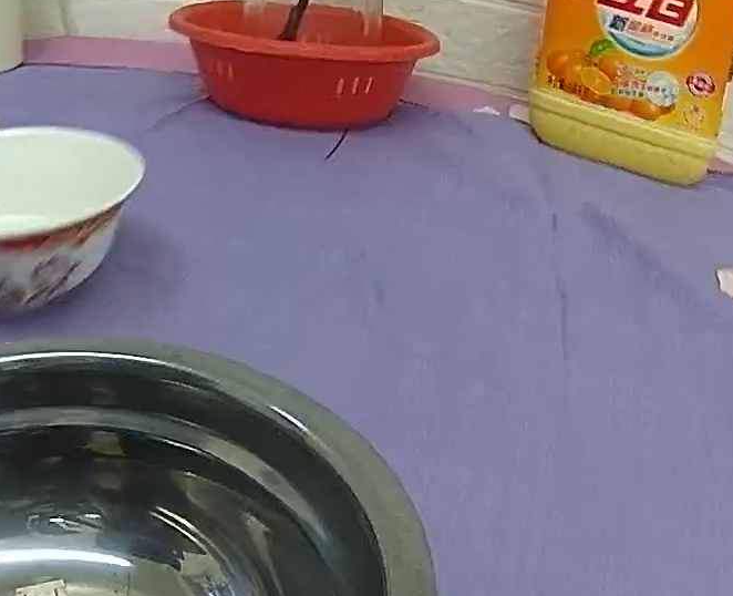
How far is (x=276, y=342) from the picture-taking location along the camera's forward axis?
31.0 centimetres

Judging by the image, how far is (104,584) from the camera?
148 millimetres

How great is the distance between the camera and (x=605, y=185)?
1.744ft

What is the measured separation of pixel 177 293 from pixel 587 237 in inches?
9.15

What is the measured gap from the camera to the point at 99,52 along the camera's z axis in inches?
26.10

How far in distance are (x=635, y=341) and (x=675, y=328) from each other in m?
0.032

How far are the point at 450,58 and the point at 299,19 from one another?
0.174 metres

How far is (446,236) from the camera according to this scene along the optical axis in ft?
1.369

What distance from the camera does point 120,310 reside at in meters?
0.316

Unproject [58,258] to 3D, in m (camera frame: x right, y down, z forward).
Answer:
(-0.108, -0.016, 0.280)

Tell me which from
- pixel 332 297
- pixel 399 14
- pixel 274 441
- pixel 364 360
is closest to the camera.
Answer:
pixel 274 441

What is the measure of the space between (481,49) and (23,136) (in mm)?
428

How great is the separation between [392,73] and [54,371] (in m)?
0.420

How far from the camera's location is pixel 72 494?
0.153 metres

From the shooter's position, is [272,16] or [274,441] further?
[272,16]

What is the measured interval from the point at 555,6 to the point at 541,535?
0.423 metres

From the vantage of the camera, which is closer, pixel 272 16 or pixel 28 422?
pixel 28 422

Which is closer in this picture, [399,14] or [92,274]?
[92,274]

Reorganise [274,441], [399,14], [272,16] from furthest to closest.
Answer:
[399,14], [272,16], [274,441]

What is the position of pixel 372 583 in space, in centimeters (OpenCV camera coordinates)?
(0.2, 4.3, 12.1)

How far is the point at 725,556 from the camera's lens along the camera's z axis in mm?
246

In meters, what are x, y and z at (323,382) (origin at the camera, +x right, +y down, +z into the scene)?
(-0.015, 0.030, 0.293)

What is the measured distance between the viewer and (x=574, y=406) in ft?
0.998
